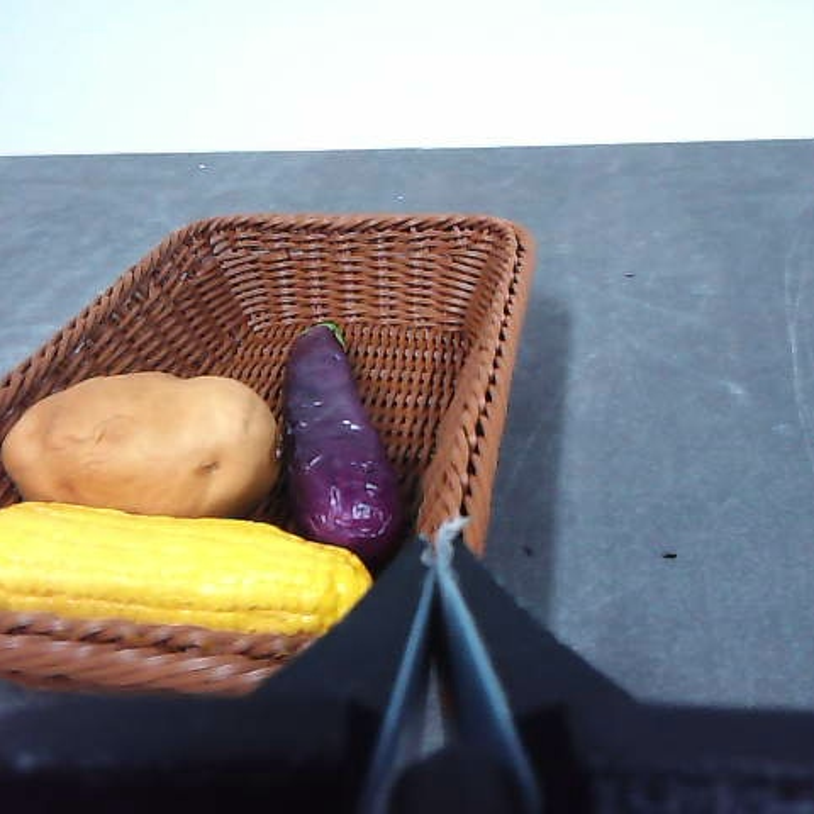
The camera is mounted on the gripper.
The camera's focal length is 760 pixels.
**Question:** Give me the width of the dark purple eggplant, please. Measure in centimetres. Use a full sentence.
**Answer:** From the image, the width of the dark purple eggplant is estimated at 3.5 centimetres.

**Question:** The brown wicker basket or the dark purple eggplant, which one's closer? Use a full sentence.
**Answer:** Weighing the dark purple eggplant against the brown wicker basket for camera distance, the nearer is the dark purple eggplant.

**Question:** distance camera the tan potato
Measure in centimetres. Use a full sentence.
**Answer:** The distance between the lens and the tan potato is 24.9 centimetres.

